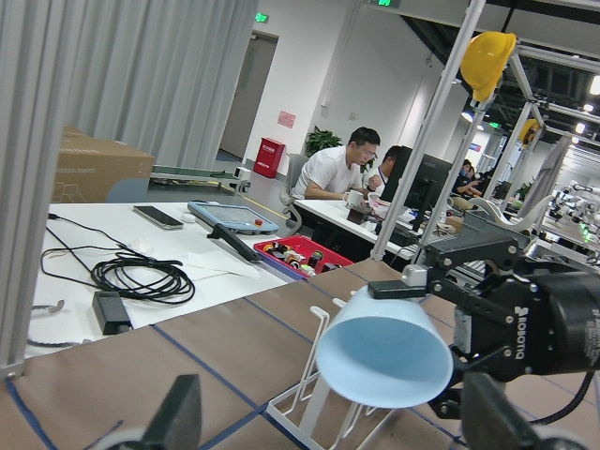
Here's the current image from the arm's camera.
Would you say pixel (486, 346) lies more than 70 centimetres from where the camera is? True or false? false
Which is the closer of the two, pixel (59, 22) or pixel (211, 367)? pixel (59, 22)
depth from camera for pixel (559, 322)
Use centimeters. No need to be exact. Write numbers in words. twenty-nine centimetres
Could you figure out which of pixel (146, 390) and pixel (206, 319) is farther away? pixel (206, 319)
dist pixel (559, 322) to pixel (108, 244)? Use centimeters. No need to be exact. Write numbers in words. eighty-seven centimetres
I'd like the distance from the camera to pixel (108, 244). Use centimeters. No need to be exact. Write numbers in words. ninety-three centimetres
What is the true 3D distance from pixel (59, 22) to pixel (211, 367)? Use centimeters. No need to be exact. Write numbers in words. thirty-seven centimetres
